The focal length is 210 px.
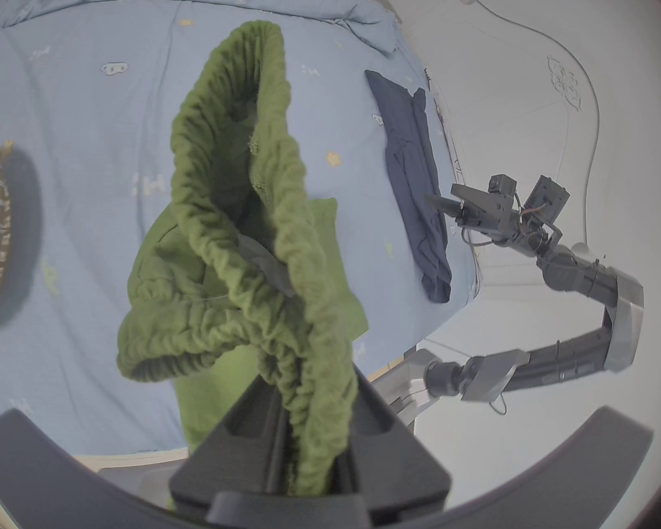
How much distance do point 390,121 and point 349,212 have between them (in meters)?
0.327

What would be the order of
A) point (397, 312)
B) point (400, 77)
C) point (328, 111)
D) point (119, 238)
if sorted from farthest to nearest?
point (400, 77) > point (397, 312) > point (328, 111) > point (119, 238)

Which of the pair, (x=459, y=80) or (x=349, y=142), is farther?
(x=459, y=80)

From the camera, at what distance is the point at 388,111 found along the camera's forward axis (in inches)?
19.83

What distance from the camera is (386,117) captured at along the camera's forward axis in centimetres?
50.4

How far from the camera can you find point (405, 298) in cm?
51.3

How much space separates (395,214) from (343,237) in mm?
179

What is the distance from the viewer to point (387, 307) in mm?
475

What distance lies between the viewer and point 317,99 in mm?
389

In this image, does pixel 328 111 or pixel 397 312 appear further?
pixel 397 312

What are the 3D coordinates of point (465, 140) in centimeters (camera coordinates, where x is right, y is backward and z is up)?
(58.4, -73.2, 50.4)

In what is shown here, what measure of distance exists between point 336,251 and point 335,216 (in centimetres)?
6.4

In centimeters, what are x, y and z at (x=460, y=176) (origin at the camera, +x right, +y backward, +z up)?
(55.1, -76.9, 35.3)

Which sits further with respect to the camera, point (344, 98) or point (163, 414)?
point (344, 98)

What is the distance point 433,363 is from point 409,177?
1.611 feet

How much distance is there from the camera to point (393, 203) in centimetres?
50.4

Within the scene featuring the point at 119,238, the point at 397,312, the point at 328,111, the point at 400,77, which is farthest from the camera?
the point at 400,77

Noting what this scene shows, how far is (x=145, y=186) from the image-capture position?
0.214m

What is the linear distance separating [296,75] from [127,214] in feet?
1.443

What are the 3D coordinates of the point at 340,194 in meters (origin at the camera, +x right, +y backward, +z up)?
(0.022, -0.411, 0.139)

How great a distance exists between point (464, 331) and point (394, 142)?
0.721 m

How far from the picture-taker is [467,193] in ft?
0.736

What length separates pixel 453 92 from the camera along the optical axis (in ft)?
2.297
